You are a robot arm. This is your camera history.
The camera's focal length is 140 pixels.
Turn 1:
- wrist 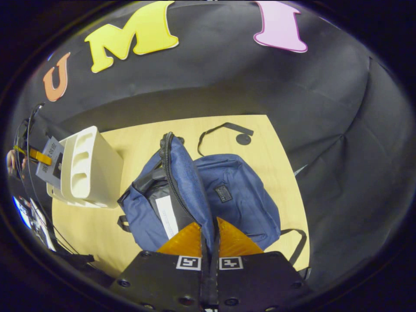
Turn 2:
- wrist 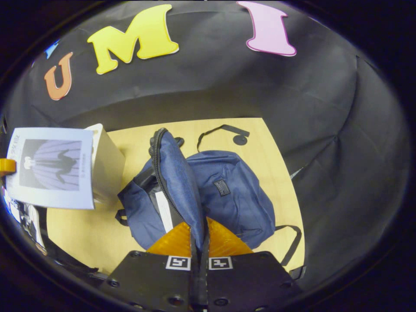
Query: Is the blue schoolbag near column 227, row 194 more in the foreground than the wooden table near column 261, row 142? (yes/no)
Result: Yes
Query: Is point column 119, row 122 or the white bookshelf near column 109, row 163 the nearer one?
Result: white bookshelf near column 109, row 163
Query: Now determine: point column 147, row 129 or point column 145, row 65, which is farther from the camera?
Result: point column 147, row 129
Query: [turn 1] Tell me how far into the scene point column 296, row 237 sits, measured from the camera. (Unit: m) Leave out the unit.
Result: 0.294
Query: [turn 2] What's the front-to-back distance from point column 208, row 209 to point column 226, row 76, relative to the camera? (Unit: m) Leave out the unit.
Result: 0.099
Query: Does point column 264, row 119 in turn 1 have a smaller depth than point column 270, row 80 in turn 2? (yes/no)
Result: No
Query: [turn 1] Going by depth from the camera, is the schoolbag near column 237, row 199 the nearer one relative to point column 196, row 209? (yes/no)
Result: No
